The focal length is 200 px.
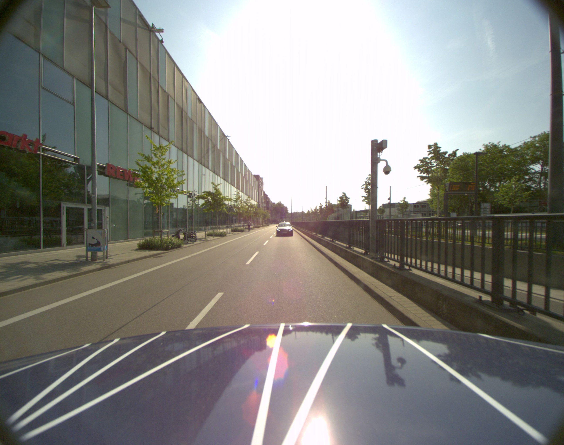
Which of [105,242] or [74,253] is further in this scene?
[74,253]

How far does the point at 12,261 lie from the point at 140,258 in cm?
431

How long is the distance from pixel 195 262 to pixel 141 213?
10284 mm

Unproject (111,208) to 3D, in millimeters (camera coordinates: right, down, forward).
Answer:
(-11233, -1084, 12997)

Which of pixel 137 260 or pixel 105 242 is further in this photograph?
pixel 137 260

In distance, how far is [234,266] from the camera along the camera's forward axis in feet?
24.8

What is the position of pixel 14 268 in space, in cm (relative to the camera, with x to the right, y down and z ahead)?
(-943, 153, 696)

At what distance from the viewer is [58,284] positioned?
5.65 meters

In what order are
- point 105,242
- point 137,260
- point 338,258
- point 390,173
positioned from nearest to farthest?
point 390,173 → point 338,258 → point 105,242 → point 137,260

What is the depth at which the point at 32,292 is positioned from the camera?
5.06 meters

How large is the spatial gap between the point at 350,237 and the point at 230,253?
6.68 m

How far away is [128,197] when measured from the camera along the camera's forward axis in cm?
1414

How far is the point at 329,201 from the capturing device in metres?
41.9

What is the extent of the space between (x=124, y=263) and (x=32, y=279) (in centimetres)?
249

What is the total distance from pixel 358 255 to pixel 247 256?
18.1ft

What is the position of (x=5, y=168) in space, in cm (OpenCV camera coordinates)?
(-1566, -320, 1119)

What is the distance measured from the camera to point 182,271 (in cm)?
706

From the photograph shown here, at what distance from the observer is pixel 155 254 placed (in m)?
10.7

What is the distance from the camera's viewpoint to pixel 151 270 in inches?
286

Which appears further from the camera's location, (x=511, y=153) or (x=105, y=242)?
(x=511, y=153)

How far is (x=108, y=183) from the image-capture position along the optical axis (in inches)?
491

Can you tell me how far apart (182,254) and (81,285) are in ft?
17.3

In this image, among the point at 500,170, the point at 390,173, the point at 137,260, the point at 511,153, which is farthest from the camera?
the point at 500,170
